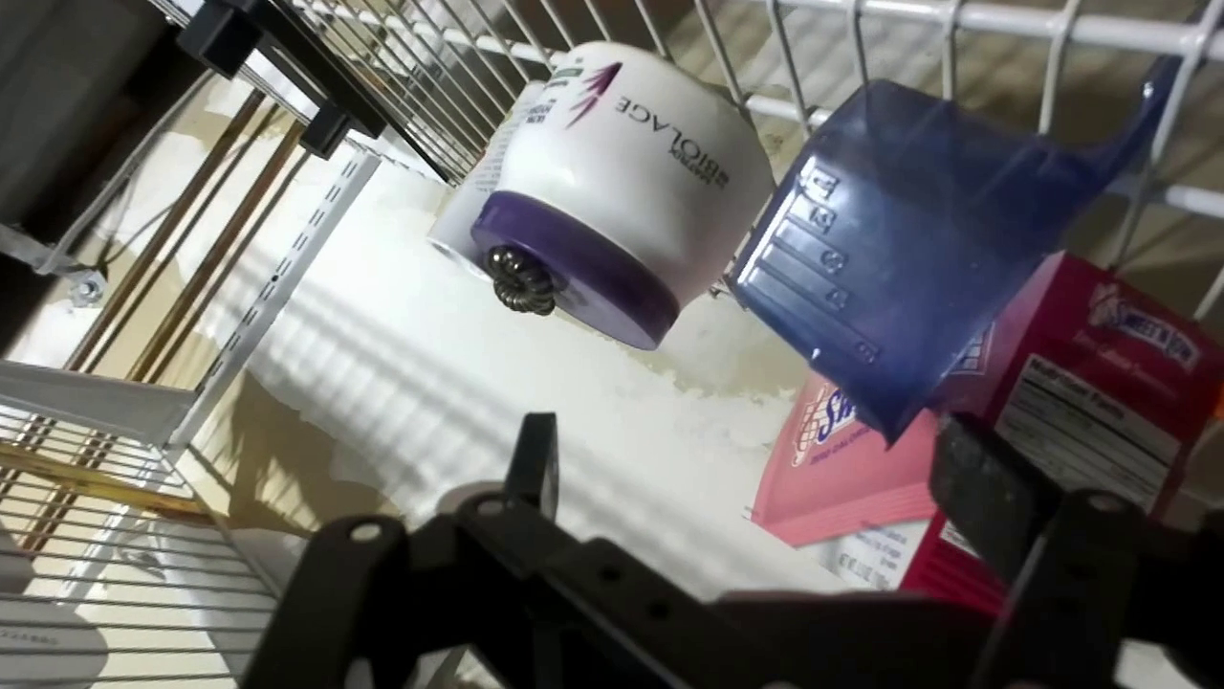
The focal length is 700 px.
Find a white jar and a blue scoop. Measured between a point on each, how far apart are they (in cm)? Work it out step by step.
White jar: at (631, 172), depth ≈ 24.6 cm
Blue scoop: at (918, 230), depth ≈ 18.5 cm
Offset across the image ≈ 8.0 cm
Depth offset = 24.6 − 18.5 = 6.1 cm
Straight-line distance = √(offset across the image² + depth offset²) = √(8.0² + 6.1²) = 10.1 cm
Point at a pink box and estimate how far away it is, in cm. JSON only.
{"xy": [1128, 316], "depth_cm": 21.8}
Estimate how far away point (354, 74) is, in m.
0.500
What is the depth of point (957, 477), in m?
0.149
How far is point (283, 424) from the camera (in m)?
0.709
